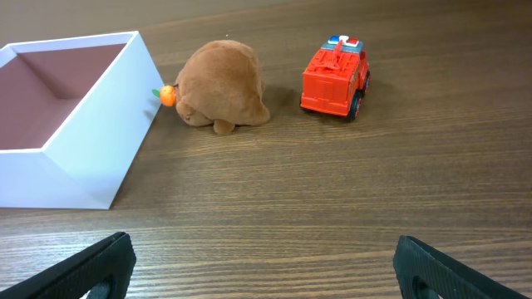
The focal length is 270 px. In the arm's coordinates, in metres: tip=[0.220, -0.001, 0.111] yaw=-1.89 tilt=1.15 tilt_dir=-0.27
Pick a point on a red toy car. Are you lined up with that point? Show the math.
Red toy car: at (337, 78)
Going straight down, the gripper lands: below the picture
Error right in the picture ~ 0.061 m
Error up in the picture ~ 0.179 m
Picture right, in the arm's axes = (cos(yaw), sin(yaw)) = (cos(-1.89), sin(-1.89)) = (-0.314, -0.949)
Picture up, in the arm's axes = (-sin(yaw), cos(yaw)) = (0.949, -0.314)
Move = error right * picture right + error up * picture up = 0.061 * (-0.314, -0.949) + 0.179 * (0.949, -0.314) = (0.151, -0.114) m
New position = tip + move = (0.220, -0.001) + (0.151, -0.114) = (0.371, -0.115) m
Length of the move = sqrt(0.151**2 + (-0.114)**2) = 0.189 m
Lined up (within 0.02 m)? 0.189 >= 0.02, so no
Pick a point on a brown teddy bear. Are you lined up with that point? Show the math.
Brown teddy bear: at (214, 95)
Going straight down, the gripper lands: below the picture
Error right in the picture ~ -0.059 m
Error up in the picture ~ 0.186 m
Picture right, in the arm's axes = (cos(yaw), sin(yaw)) = (cos(-1.89), sin(-1.89)) = (-0.314, -0.949)
Picture up, in the arm's axes = (-sin(yaw), cos(yaw)) = (0.949, -0.314)
Move = error right * picture right + error up * picture up = -0.059 * (-0.314, -0.949) + 0.186 * (0.949, -0.314) = (0.195, -0.002) m
New position = tip + move = (0.220, -0.001) + (0.195, -0.002) = (0.415, -0.003) m
Length of the move = sqrt(0.195**2 + (-0.002)**2) = 0.195 m
Lined up (within 0.02 m)? 0.195 >= 0.02, so no
